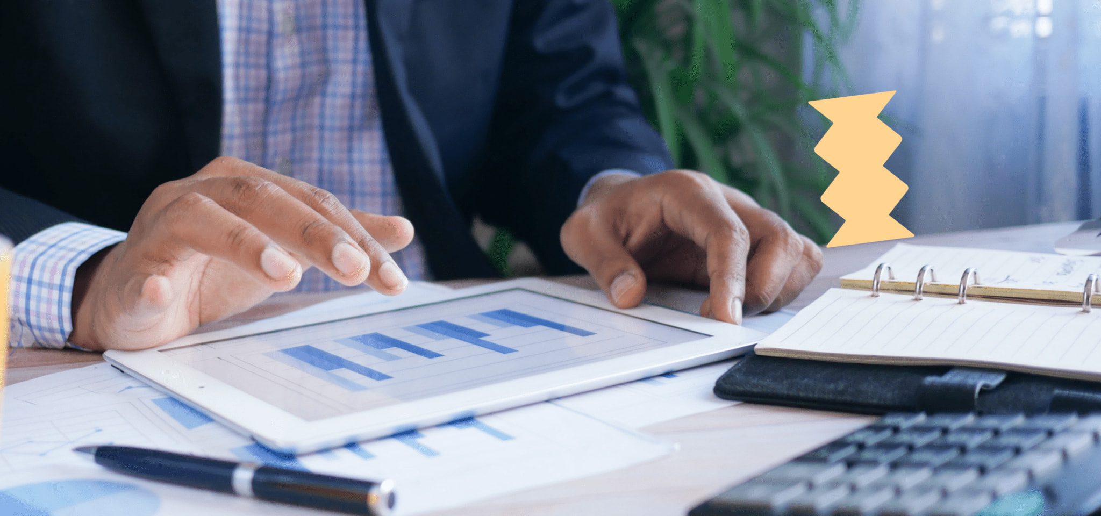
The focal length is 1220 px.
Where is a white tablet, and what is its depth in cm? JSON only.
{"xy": [423, 362], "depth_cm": 49.4}
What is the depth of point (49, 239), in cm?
59.3
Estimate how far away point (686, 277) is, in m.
0.650
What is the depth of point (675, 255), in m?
0.660
